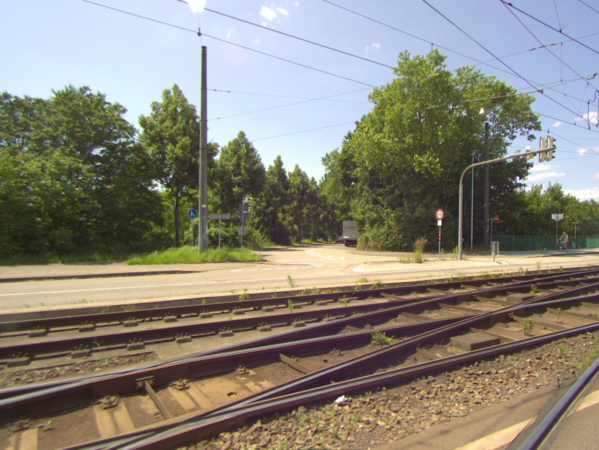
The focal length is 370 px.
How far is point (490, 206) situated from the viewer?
1427 inches

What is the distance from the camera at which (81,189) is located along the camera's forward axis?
1950 centimetres

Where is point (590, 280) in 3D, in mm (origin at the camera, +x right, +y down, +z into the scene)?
(8951, 1637, 10784)

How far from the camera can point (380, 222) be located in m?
35.7

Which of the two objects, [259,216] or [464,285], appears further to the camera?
[259,216]

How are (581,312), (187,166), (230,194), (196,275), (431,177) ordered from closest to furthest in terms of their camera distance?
(581,312)
(196,275)
(187,166)
(431,177)
(230,194)

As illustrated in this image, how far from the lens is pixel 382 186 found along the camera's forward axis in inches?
1509

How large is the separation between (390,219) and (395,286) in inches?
1007

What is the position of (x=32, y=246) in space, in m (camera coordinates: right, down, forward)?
(-13.81, 1.05, 20.03)

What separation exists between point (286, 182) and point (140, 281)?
41.0 meters

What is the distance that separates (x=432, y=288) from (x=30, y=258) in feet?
58.6

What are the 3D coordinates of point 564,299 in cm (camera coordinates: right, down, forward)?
(618, 167, 822)

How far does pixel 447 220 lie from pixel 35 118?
31319 millimetres

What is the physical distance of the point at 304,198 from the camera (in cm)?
6129

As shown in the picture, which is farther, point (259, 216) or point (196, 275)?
point (259, 216)

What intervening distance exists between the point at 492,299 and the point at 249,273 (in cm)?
798

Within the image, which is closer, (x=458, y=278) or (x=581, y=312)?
(x=581, y=312)

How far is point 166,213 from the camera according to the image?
3874cm

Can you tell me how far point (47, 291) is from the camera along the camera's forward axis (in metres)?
9.62

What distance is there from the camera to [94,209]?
24387 millimetres

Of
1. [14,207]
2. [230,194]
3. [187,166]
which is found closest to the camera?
[14,207]

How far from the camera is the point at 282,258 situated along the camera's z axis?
20.3 m

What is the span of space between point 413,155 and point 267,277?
22815 millimetres
